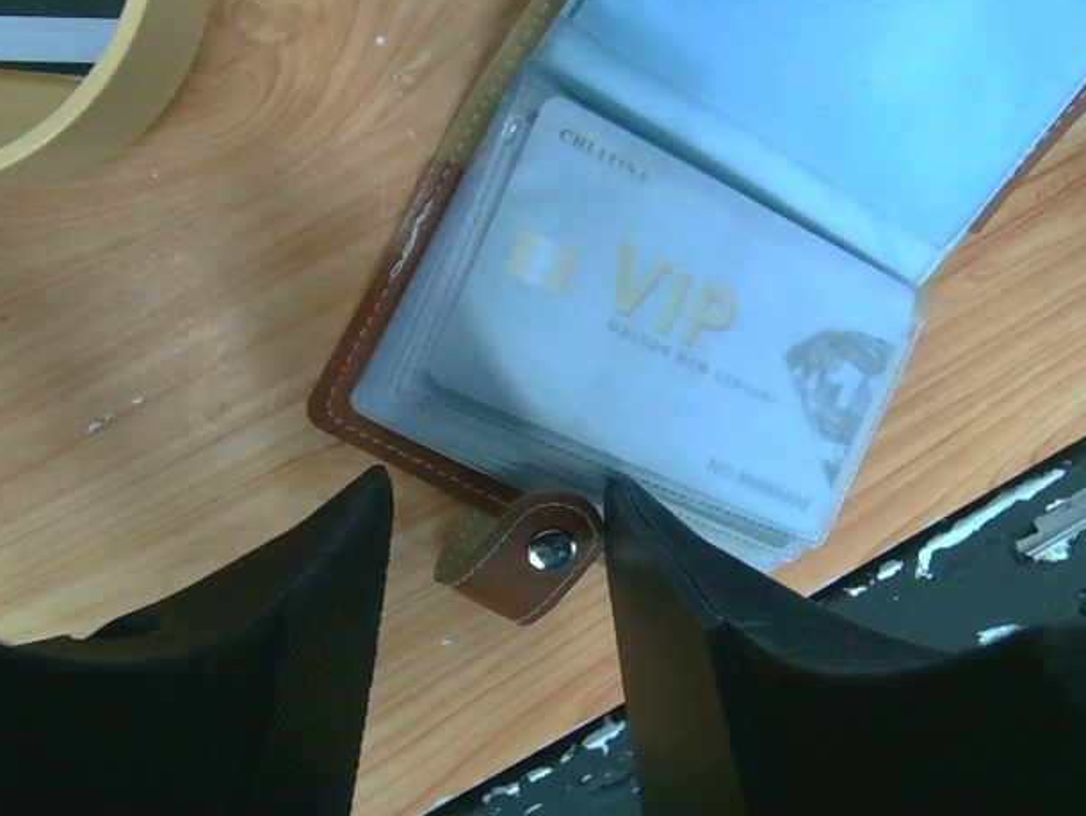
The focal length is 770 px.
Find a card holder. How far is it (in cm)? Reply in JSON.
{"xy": [636, 318], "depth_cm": 13.9}
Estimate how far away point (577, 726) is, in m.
0.185
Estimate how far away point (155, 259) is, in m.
0.143
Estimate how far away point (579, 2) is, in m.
0.129
